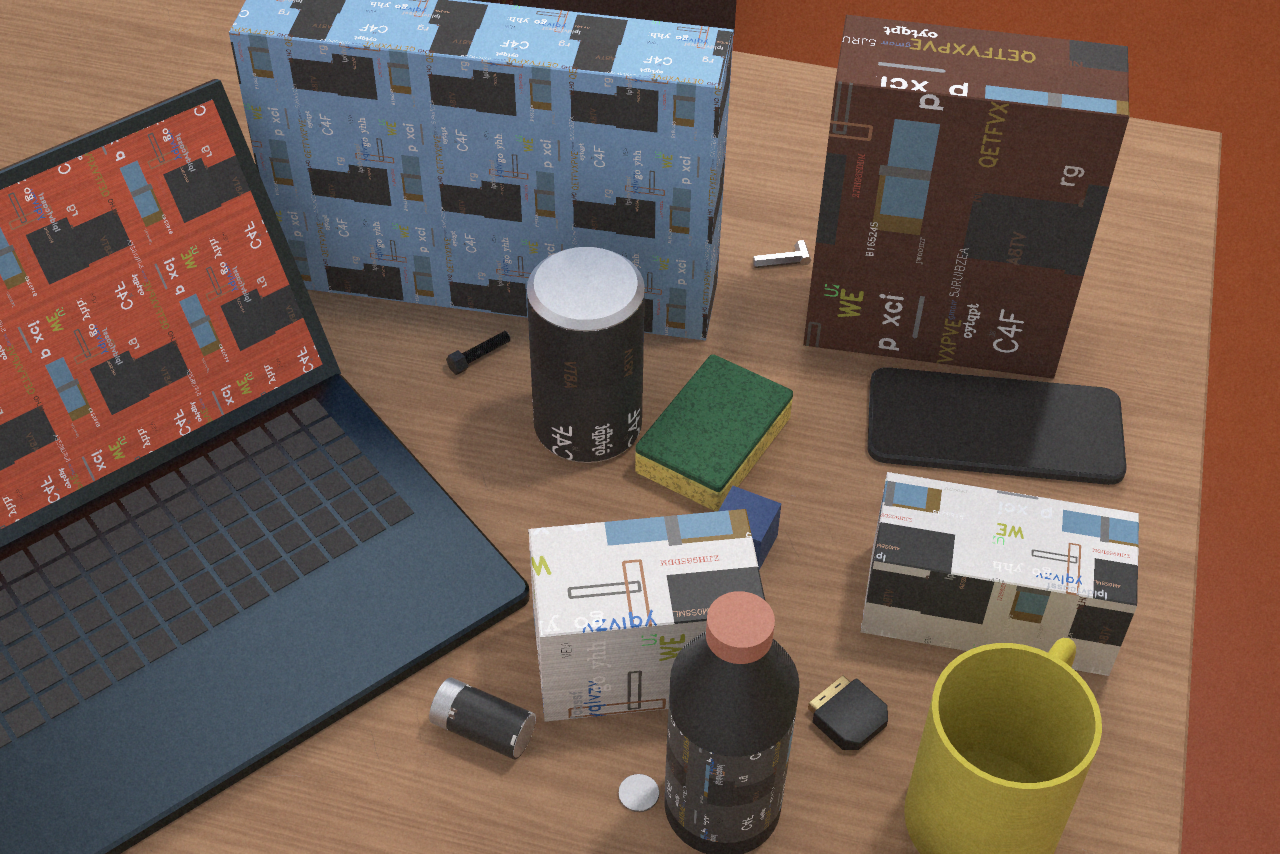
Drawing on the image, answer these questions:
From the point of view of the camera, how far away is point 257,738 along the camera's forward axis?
2.934ft

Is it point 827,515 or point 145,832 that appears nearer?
point 145,832

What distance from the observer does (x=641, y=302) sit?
3.142ft

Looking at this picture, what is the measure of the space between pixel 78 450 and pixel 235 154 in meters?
0.193

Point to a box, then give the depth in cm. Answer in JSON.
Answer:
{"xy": [962, 192], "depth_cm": 98.3}

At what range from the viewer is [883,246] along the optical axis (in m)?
1.024

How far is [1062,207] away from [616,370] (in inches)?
10.62

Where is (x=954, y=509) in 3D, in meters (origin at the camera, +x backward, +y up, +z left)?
(-0.927, -0.044, -0.169)

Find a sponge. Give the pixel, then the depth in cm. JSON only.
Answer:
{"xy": [713, 431], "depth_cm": 101.8}

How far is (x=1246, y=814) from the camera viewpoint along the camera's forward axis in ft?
5.693

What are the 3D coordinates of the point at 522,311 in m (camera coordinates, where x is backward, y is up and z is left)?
(-1.108, 0.074, 0.076)

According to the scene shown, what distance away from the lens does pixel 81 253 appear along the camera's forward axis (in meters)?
0.963

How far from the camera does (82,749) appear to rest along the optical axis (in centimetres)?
88.9

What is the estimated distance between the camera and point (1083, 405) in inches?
41.65

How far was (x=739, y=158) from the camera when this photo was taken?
1.218 meters

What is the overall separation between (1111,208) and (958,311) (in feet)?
0.671

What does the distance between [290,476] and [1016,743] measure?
437 millimetres

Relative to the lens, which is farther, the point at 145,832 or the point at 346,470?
the point at 346,470

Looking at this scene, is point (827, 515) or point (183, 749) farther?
point (827, 515)
